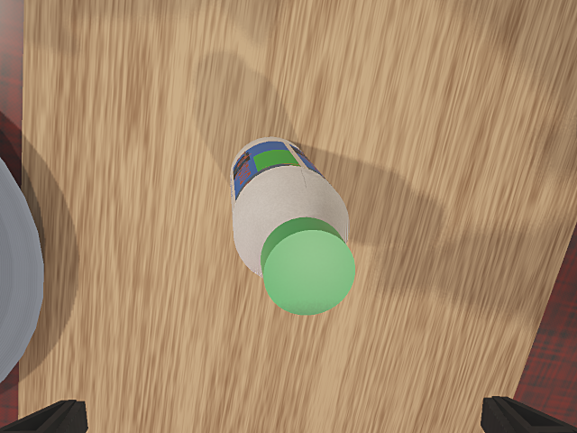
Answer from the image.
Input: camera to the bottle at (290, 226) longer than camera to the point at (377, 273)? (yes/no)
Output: No
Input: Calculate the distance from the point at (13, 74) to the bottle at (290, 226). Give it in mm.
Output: 189
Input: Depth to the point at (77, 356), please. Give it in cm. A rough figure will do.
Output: 30
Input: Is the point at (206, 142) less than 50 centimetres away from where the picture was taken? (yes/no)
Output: Yes
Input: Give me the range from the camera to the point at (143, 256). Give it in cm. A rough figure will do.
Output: 29
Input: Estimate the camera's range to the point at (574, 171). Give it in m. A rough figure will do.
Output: 0.31
